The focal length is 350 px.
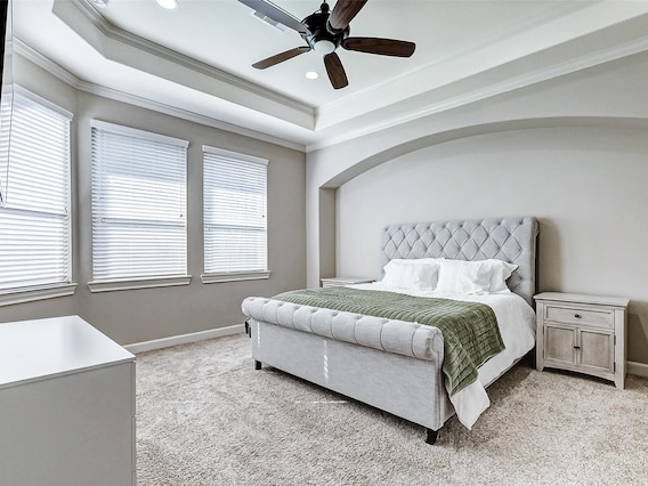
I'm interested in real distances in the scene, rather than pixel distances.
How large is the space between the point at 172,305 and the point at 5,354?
2913 mm

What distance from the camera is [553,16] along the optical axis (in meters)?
2.82

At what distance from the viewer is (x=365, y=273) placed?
217 inches

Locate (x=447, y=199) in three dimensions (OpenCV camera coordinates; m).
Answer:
(1.61, -0.57, 4.54)

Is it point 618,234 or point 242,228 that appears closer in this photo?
point 618,234

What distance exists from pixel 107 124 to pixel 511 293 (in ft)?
15.0

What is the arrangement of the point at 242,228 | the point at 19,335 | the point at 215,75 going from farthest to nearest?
the point at 242,228 > the point at 215,75 > the point at 19,335

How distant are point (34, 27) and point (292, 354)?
10.7 ft

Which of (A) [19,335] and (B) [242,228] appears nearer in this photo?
(A) [19,335]

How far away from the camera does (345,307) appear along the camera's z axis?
278 cm

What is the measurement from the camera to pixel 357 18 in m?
2.92

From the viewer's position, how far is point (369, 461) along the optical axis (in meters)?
1.99

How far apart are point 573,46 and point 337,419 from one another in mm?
3452

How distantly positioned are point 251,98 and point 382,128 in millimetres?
1708

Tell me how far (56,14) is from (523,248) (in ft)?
14.9

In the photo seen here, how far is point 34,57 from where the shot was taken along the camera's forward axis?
10.2 ft

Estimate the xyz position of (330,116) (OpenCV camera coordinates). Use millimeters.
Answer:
(92, -1723, 4831)

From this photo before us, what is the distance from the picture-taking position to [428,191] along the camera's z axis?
15.6 feet

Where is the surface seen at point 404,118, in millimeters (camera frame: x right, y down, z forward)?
(1007, -1557, 4377)

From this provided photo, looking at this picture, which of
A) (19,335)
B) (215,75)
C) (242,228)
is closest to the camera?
(19,335)

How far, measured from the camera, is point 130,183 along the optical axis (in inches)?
159

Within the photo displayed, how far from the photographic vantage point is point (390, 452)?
2.07 m

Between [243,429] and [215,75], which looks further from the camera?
[215,75]
